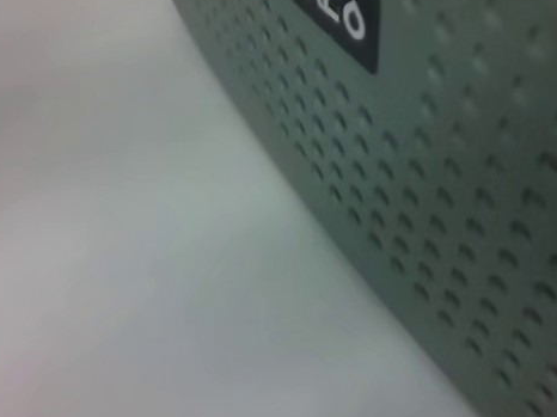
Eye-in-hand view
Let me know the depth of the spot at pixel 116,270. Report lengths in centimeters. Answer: around 24.3cm
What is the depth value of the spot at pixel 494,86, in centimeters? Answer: around 12.7cm
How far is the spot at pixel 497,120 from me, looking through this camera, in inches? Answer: around 5.1in
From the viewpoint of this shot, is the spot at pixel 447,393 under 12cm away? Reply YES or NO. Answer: NO
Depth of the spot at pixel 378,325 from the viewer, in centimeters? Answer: around 22.7cm
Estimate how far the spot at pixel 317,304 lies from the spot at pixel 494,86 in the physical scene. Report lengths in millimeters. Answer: around 121mm
